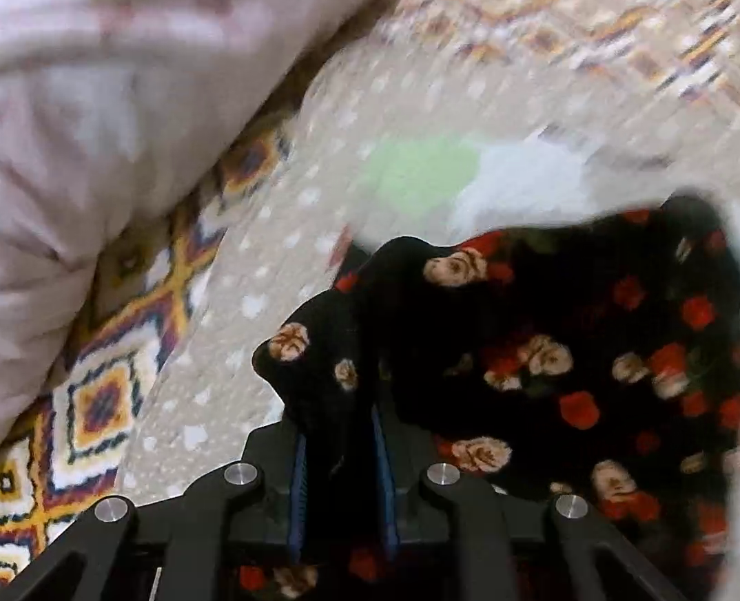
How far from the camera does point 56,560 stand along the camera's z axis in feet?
0.143

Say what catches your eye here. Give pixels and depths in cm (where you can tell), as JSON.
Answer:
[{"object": "garment", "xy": [582, 358]}, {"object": "quilt", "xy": [272, 275], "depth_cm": 29.0}]

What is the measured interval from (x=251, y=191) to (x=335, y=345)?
27.9cm

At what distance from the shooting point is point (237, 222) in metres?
0.316

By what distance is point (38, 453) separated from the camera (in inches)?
10.03

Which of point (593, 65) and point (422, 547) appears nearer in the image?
point (422, 547)

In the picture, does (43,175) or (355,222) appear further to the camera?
(355,222)

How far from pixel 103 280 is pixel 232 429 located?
0.648 ft

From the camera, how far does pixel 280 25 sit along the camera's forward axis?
0.291 meters

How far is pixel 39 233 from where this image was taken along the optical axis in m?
0.205

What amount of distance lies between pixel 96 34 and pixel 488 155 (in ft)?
0.964

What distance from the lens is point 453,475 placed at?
0.247ft

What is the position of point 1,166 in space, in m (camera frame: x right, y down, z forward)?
(-0.217, -0.078, 0.169)

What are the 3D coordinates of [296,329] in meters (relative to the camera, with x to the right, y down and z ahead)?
(-0.017, 0.007, 0.096)

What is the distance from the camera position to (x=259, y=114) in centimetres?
38.8

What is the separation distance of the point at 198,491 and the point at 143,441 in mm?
225

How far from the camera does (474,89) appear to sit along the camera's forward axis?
347 mm

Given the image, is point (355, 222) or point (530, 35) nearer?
point (355, 222)
